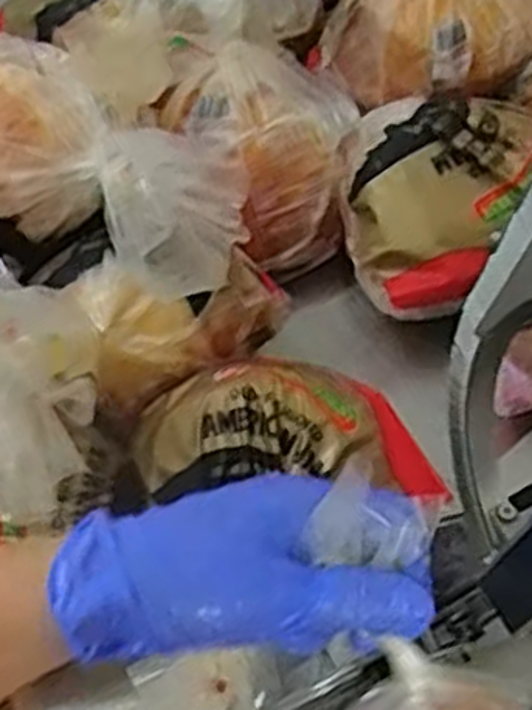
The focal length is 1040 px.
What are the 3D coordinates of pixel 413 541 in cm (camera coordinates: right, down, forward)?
(5.3, 6.7, 37.0)

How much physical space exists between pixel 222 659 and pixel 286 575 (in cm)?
14.6

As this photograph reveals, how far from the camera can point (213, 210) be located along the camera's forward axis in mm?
485

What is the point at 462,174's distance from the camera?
1.905 feet

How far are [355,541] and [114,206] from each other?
206 mm

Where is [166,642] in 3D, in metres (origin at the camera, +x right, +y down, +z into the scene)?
(-0.034, 0.099, 0.354)

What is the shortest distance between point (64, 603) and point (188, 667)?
16.4 cm

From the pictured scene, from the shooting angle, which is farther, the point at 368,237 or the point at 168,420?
the point at 368,237

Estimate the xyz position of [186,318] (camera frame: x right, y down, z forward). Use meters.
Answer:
(-0.039, -0.018, 0.520)

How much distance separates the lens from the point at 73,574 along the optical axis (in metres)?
0.341

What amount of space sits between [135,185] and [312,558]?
0.662ft

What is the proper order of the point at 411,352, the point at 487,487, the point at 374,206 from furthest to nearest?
the point at 411,352 → the point at 374,206 → the point at 487,487

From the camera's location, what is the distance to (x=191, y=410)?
50.8 centimetres

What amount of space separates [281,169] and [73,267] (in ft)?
0.454

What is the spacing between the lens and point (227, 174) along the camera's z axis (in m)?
0.488

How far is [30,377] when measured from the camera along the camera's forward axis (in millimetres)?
447

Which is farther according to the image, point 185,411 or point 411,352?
point 411,352

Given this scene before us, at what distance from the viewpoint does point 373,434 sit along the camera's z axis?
52.0 cm

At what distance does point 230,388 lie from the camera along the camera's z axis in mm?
501

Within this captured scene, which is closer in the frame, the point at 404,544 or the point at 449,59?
the point at 404,544

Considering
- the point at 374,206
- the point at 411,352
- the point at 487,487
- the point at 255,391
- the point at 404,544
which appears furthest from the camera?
the point at 411,352

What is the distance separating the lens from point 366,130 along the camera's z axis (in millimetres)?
602

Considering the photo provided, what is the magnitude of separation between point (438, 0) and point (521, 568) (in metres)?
0.383
